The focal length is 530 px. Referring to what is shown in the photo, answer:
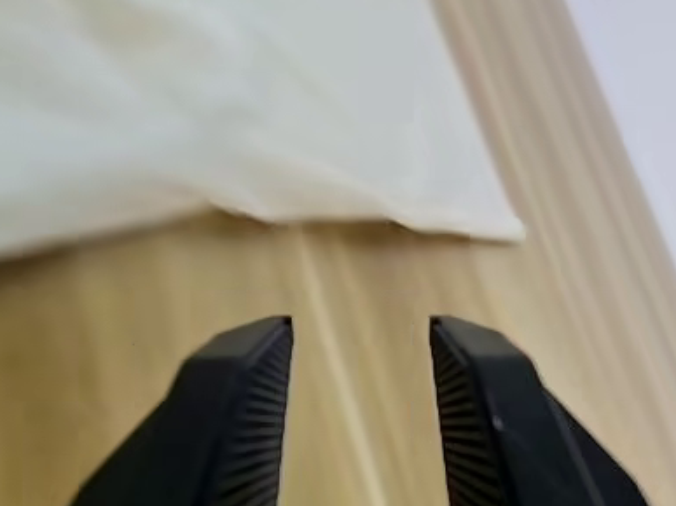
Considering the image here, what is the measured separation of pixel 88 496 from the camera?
56 millimetres

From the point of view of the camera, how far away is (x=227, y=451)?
0.194 ft

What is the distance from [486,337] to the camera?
0.080m

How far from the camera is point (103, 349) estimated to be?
0.141 meters

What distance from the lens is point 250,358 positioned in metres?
0.072
